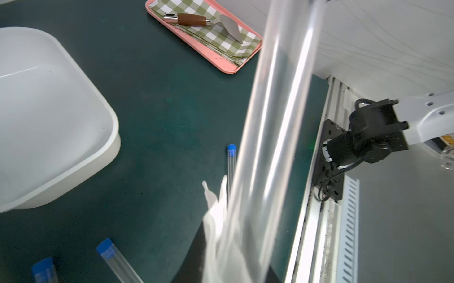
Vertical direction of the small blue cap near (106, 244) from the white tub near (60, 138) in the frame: down
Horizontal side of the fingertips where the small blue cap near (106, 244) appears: left
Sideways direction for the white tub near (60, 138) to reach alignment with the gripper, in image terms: right.
